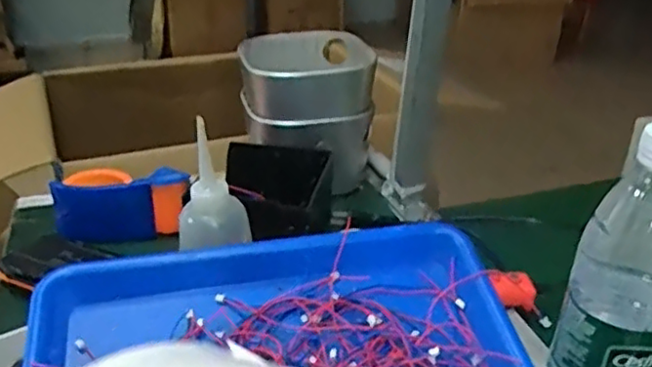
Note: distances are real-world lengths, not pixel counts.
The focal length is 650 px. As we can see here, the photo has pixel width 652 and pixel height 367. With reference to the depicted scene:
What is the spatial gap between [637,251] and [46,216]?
0.59m

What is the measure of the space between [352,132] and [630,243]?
380 mm

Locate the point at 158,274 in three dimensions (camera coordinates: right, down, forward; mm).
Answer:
(-126, 69, 488)

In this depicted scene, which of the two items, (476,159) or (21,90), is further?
(476,159)

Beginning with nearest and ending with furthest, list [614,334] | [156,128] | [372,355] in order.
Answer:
[614,334] < [372,355] < [156,128]

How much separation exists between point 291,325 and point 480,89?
6.543 ft

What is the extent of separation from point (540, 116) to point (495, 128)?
0.43 metres

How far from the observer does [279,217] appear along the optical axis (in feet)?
1.90

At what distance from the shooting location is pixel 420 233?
0.53 metres

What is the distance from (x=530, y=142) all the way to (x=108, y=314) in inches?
84.83

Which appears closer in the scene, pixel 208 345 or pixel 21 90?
pixel 208 345

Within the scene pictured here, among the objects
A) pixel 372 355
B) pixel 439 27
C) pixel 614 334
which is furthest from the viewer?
pixel 439 27

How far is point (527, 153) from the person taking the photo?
2.38 metres

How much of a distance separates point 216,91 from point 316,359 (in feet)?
2.66

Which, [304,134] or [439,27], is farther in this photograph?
[304,134]

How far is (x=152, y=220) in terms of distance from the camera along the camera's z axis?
65.4 centimetres

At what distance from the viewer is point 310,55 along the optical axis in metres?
0.77

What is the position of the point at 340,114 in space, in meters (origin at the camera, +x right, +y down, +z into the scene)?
(0.015, -0.073, 0.689)

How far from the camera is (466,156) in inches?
82.52

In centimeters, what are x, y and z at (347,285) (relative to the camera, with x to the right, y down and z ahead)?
(1.7, 8.1, 51.4)

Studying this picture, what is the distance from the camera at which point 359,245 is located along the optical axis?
20.15 inches

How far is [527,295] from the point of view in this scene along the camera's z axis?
1.801 ft

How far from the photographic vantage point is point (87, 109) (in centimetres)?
108.6
